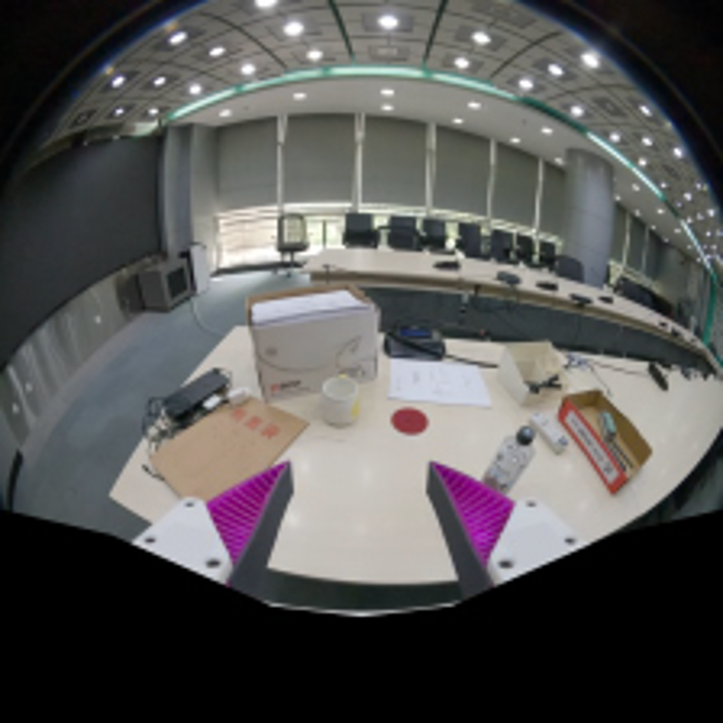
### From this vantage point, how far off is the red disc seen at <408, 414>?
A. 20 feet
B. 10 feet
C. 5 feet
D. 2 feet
D. 2 feet

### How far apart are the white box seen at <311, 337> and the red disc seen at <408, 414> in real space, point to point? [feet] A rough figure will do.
1 foot

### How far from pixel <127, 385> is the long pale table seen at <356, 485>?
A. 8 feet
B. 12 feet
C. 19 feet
A. 8 feet

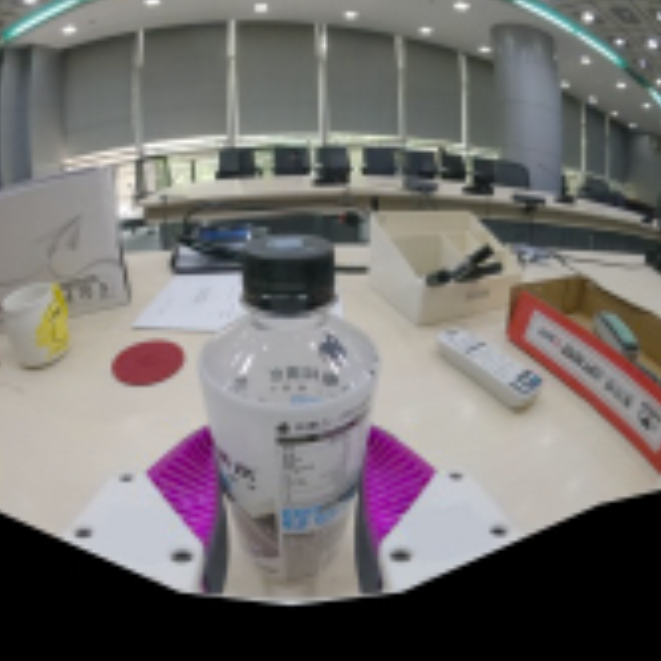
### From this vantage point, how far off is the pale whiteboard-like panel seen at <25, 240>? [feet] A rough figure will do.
1 foot

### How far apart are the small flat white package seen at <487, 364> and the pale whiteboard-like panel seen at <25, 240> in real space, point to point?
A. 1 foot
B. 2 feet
B. 2 feet

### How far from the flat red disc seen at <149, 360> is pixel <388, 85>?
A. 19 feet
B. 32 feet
A. 19 feet

